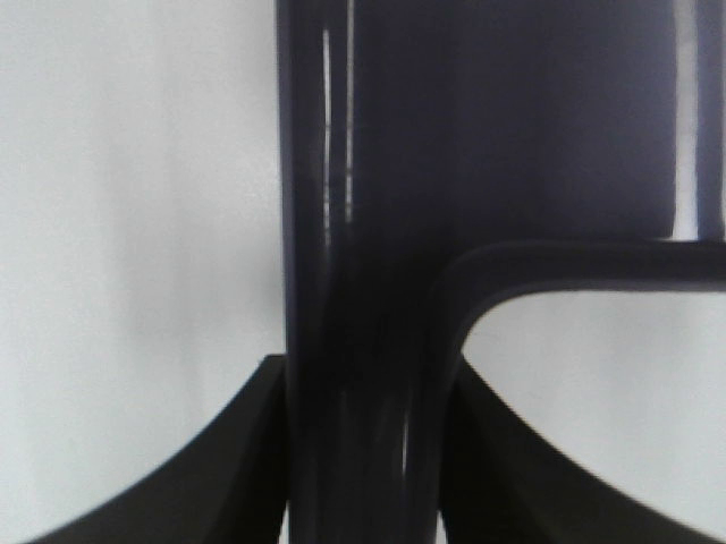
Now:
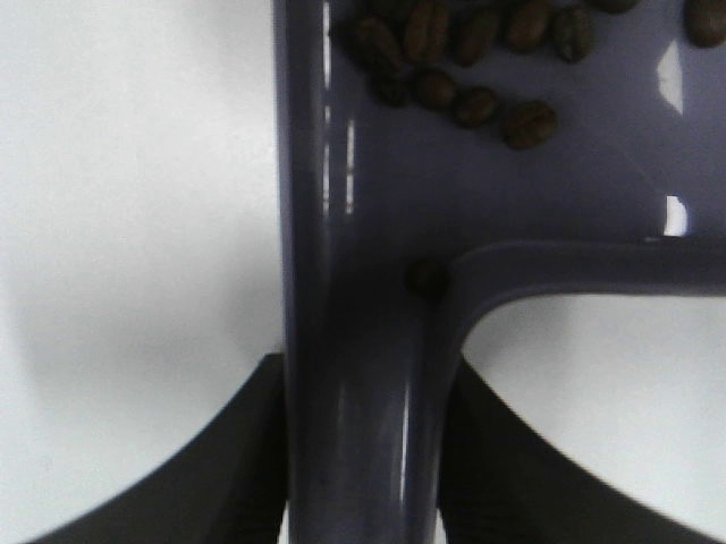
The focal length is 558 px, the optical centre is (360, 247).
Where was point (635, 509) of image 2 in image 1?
on the gripper
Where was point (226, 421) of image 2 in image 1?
on the gripper
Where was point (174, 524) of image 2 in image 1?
on the gripper
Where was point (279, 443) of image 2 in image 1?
on the gripper
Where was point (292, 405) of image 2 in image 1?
on the gripper
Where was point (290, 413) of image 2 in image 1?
on the gripper
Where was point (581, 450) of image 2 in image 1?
[595, 418]
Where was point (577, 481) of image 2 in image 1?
on the gripper
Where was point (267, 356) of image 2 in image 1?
on the gripper
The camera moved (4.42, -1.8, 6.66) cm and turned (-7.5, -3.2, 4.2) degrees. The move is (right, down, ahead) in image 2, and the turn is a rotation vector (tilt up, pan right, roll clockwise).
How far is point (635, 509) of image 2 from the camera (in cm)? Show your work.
In image 1: it moves with the camera, so can't triangulate
Estimated depth ≈ 6.7 cm
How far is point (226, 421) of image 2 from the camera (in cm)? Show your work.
In image 1: it moves with the camera, so can't triangulate
Estimated depth ≈ 9.0 cm
